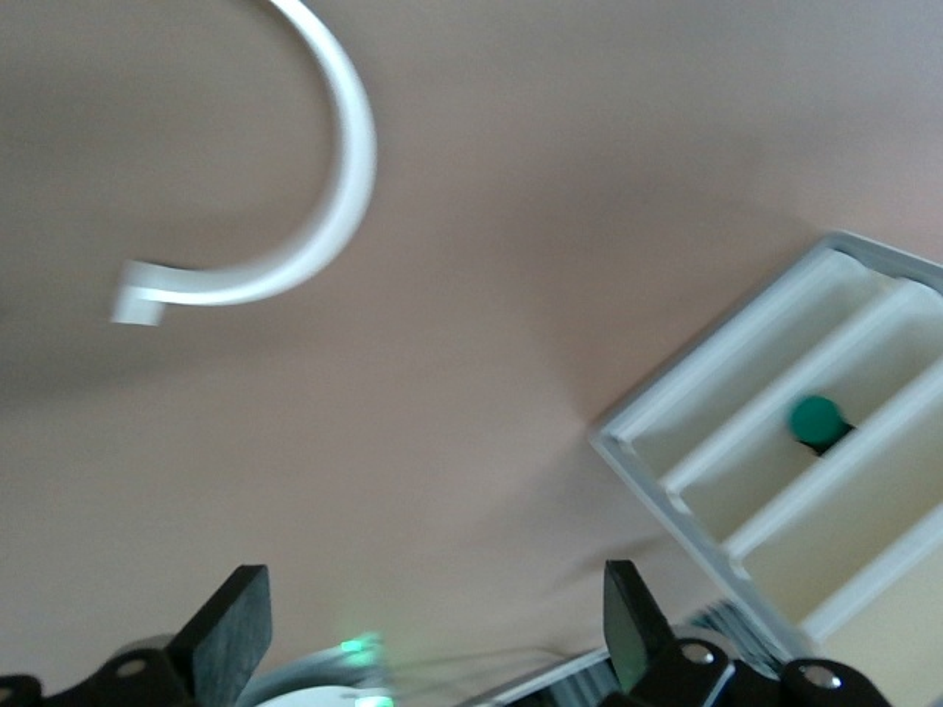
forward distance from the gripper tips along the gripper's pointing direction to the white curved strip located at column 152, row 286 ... 5 inches.
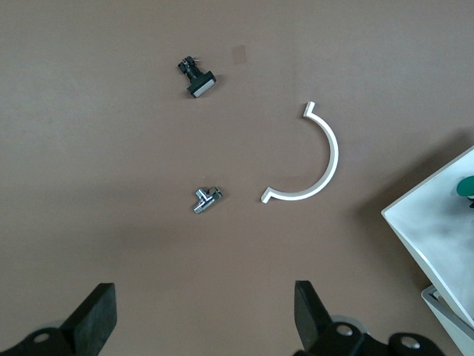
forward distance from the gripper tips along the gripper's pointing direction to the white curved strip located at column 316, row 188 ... 15 inches.
